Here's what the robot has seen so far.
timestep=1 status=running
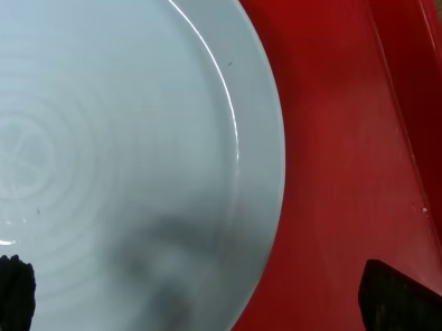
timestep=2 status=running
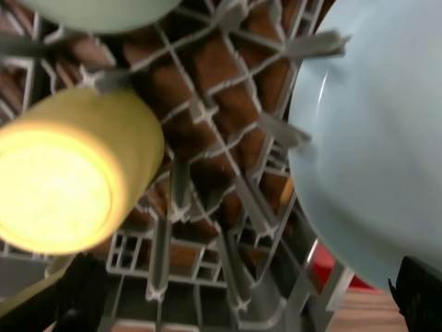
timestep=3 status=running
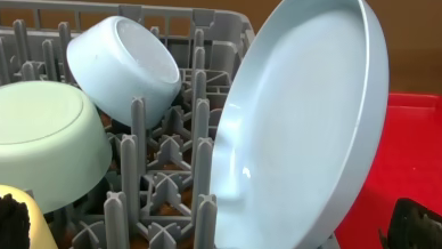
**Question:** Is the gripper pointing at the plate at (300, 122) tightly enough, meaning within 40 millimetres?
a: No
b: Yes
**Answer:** a

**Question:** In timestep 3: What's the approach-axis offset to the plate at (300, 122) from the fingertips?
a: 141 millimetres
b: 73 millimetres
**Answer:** a

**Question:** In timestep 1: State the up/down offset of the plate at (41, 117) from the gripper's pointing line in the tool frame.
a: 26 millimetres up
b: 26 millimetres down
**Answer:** a

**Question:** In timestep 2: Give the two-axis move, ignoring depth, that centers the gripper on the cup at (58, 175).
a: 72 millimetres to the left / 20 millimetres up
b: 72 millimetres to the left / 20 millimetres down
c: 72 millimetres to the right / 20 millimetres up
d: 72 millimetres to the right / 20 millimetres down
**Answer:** a

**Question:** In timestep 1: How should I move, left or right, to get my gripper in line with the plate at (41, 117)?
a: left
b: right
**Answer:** a

